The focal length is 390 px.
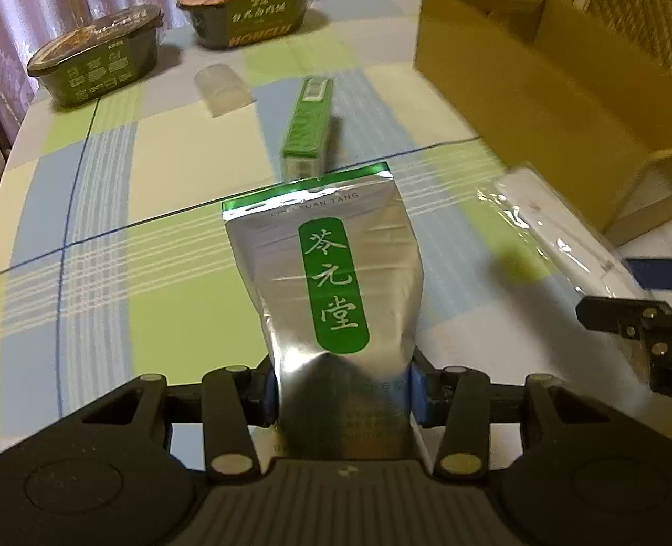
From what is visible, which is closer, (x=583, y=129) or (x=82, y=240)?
(x=583, y=129)

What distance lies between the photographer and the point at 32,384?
0.237 m

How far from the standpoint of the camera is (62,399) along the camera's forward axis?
9.18 inches

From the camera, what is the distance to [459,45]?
345 mm

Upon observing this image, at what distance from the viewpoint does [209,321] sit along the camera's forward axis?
274 mm

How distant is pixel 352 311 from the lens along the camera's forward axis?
0.131 meters

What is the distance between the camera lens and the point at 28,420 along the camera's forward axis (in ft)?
0.721

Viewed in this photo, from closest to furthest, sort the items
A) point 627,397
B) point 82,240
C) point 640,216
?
point 627,397, point 640,216, point 82,240

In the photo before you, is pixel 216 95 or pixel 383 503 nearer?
pixel 383 503

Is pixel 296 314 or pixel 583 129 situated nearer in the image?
pixel 296 314

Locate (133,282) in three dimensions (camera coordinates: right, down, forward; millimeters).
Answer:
(-166, 9, 292)

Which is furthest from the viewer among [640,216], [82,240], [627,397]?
[82,240]

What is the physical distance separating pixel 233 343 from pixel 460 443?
0.221m

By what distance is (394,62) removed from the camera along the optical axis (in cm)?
46.6

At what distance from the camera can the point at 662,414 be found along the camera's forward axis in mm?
221

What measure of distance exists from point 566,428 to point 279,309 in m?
0.094

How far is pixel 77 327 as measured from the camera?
0.879ft

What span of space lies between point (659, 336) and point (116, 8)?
1630 millimetres

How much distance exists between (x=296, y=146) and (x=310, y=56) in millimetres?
261

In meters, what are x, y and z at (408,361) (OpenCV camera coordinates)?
(0.024, 0.029, 0.125)

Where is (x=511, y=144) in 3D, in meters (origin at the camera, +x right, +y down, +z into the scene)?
(0.166, -0.121, 0.331)

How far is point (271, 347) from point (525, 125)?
0.988 ft

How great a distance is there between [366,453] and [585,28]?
544 mm
